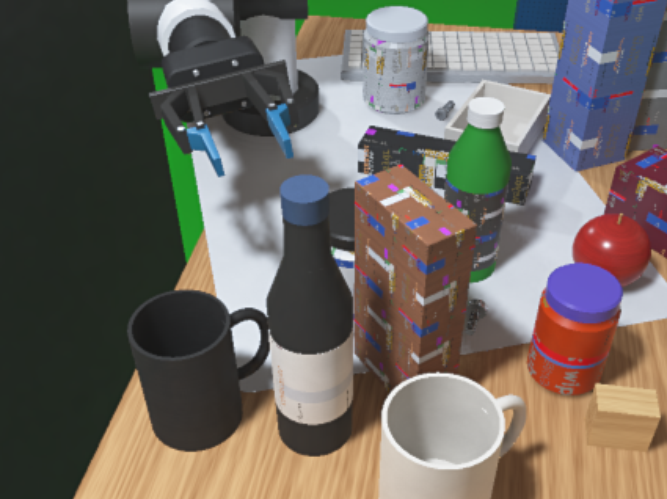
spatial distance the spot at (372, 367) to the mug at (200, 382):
16 centimetres.
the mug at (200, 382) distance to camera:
58 centimetres.
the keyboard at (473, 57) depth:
110 centimetres.
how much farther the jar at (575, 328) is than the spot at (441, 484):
11 centimetres.
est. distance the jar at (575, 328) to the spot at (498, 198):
15 centimetres.
